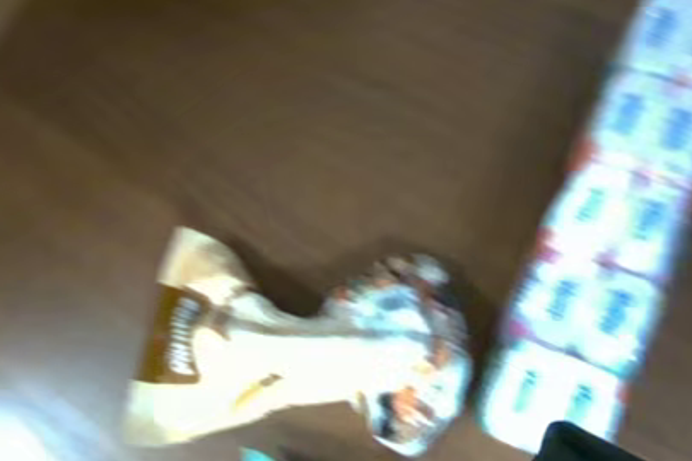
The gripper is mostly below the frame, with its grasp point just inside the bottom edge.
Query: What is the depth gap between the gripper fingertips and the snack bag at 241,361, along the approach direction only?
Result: ~22.5 cm
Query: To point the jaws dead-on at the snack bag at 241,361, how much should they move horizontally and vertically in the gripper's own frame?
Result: Left: 1.4 cm, then down: 14.5 cm
